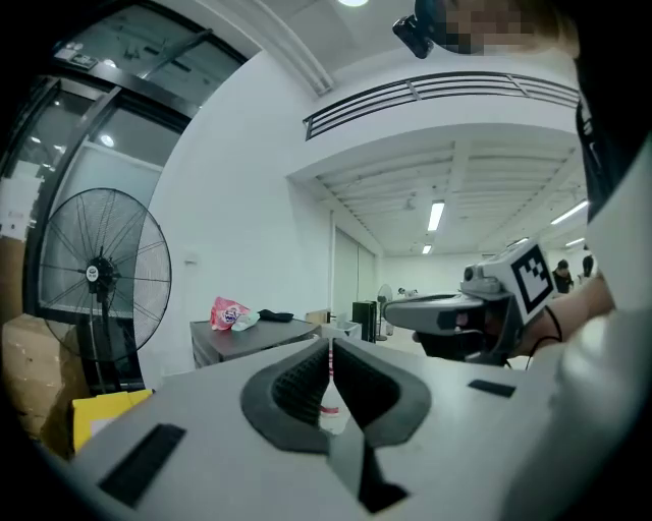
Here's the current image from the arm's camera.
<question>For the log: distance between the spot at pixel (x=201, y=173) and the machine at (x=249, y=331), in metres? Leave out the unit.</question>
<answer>1.26</answer>
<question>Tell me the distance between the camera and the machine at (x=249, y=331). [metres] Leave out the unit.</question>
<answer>0.70</answer>
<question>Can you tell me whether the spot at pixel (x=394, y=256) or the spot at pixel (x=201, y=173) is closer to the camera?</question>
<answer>spot at pixel (x=201, y=173)</answer>
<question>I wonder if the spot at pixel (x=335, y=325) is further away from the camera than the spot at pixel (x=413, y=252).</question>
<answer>No.</answer>
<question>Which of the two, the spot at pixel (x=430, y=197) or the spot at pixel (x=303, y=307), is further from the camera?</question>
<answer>spot at pixel (x=430, y=197)</answer>
